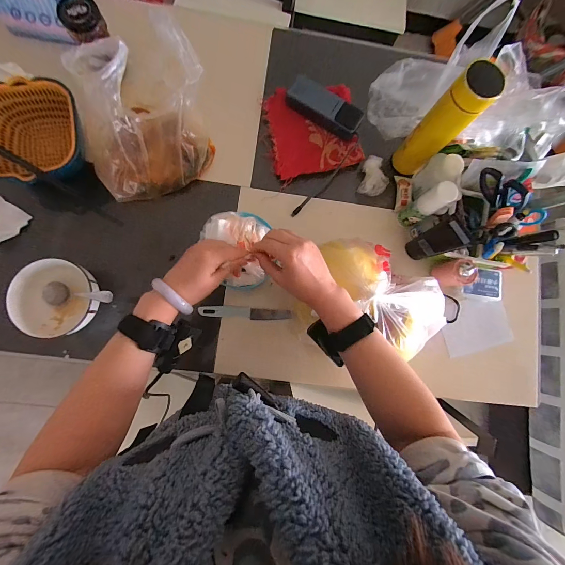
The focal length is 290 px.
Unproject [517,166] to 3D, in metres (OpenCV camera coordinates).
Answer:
(0.391, -0.193, 0.482)

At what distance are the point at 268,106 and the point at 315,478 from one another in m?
0.643

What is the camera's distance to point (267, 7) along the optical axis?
1027mm

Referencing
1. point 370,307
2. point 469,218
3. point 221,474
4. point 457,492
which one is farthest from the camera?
point 469,218

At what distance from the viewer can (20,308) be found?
47.5 centimetres

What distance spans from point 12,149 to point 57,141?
8.0 centimetres

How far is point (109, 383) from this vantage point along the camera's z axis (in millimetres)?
296

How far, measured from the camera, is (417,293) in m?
0.495

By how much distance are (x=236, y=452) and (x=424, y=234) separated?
0.483 metres

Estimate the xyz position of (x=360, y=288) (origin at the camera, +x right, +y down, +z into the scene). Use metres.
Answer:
(0.115, 0.009, 0.427)

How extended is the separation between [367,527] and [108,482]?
194mm

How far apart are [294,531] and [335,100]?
0.650 m

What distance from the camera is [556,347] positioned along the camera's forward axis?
1.037 m

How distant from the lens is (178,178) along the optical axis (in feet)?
1.804

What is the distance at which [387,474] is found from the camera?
0.697 ft

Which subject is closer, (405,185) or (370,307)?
(370,307)

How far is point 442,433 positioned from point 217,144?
0.605 m

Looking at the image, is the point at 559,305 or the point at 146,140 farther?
the point at 559,305

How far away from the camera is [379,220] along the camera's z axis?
0.623m

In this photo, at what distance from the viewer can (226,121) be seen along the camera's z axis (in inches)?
23.15

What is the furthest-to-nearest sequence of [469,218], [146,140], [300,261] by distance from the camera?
[469,218]
[146,140]
[300,261]

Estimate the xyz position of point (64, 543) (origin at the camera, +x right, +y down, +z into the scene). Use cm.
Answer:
(-13.2, 15.9, 17.6)

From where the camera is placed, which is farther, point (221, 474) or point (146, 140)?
point (146, 140)
